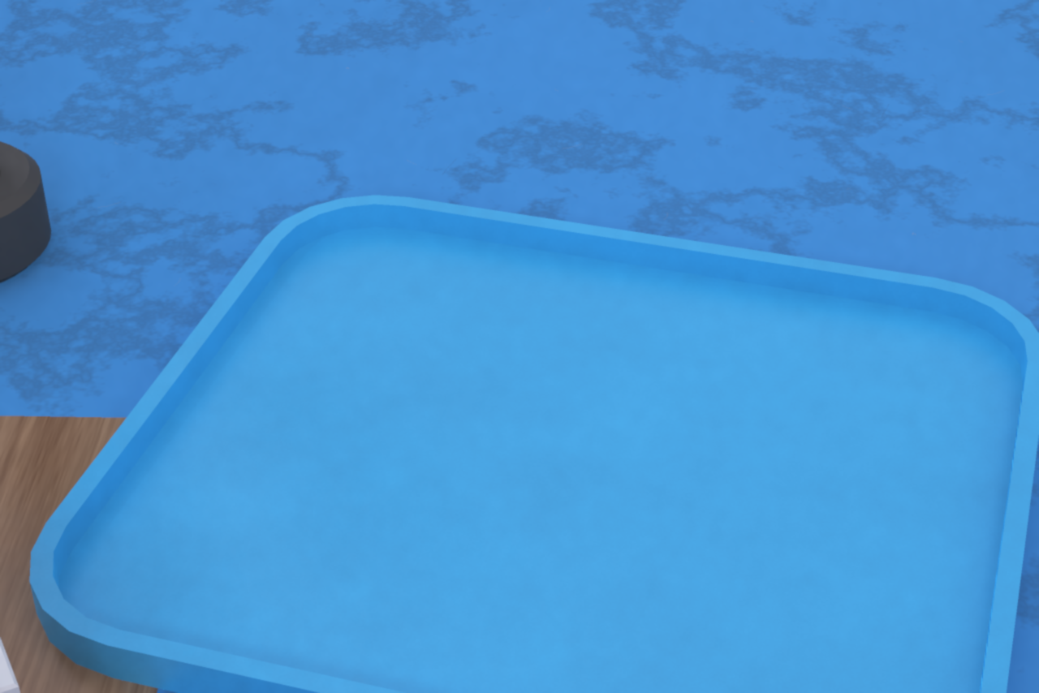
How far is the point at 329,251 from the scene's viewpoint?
2.511 ft

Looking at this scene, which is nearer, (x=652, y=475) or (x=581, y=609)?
(x=581, y=609)

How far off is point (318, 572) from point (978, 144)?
0.392 meters

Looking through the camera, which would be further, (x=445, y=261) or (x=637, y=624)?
(x=445, y=261)

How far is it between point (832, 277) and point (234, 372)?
0.234 metres

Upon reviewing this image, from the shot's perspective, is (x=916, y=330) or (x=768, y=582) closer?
(x=768, y=582)

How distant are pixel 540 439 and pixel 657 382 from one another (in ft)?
0.180

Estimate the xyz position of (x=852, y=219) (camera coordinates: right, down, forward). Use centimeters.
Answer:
(14.0, -5.4, 78.8)

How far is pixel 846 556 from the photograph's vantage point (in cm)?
61.4

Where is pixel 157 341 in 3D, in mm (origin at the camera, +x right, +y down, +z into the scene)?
(-139, -2, 721)

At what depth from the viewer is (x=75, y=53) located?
3.016ft

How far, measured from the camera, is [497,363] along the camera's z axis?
0.702 m

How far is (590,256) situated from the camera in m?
0.760

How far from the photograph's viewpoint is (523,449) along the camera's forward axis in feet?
2.167

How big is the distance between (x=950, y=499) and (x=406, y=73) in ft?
1.240

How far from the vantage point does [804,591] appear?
60.1 cm

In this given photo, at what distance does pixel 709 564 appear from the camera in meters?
0.611
